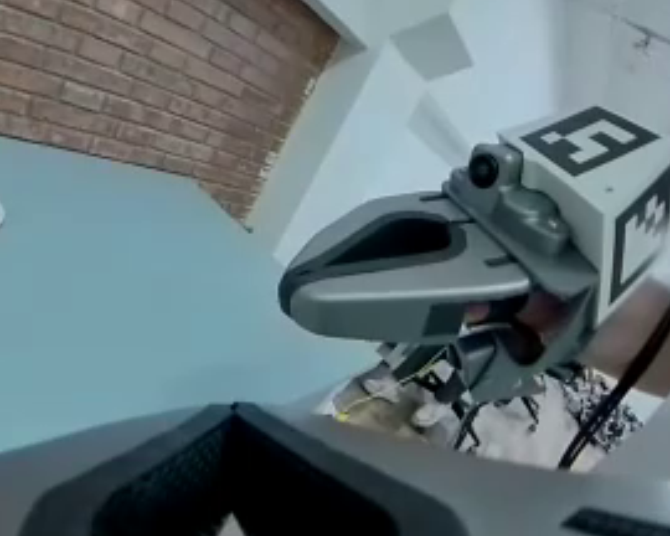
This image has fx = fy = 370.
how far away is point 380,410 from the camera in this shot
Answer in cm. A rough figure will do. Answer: The range from the camera to point 380,410 is 183 centimeters.
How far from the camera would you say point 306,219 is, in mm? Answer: From the lens, point 306,219 is about 1362 millimeters away.
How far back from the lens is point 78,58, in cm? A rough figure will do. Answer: Seen from the camera, point 78,58 lies at a depth of 61 centimeters.
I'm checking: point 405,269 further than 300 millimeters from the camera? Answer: no
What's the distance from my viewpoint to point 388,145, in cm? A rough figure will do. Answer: Point 388,145 is at a depth of 144 centimeters.
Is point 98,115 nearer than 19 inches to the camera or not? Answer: no
